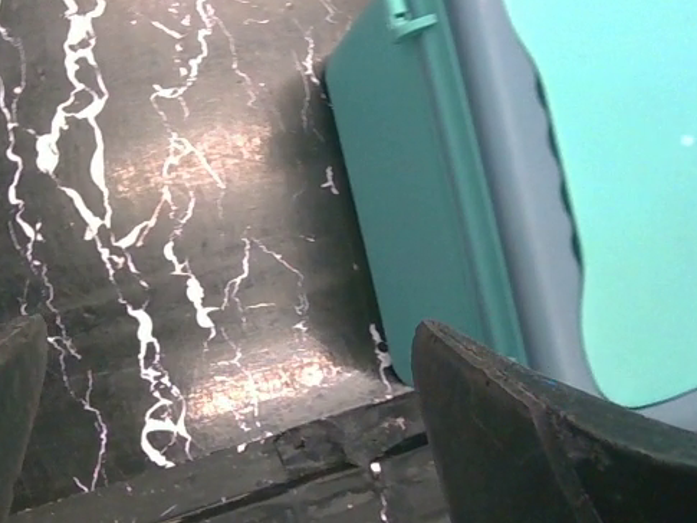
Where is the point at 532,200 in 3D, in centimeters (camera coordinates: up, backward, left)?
(2.1, -22.8, -6.2)

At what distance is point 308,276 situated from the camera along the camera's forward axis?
0.36 meters

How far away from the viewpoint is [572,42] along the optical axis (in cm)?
23.4

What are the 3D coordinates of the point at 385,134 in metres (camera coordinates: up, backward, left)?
(0.059, -0.298, -0.016)

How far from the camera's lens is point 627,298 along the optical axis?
23.7cm

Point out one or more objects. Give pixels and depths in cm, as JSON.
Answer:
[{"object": "kit", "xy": [673, 153], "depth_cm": 24.6}]

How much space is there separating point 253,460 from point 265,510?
3.0 cm

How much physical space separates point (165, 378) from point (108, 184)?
0.11 meters

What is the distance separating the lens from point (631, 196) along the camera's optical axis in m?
0.24

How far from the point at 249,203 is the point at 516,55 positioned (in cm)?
17.2

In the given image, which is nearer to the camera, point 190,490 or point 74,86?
point 74,86

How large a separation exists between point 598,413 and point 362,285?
27.5 cm

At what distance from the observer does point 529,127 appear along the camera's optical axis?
0.748 feet

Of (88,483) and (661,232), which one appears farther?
(88,483)

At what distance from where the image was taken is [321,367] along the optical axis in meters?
0.36

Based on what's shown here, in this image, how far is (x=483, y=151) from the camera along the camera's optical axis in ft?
0.76

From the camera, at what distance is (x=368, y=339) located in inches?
14.60
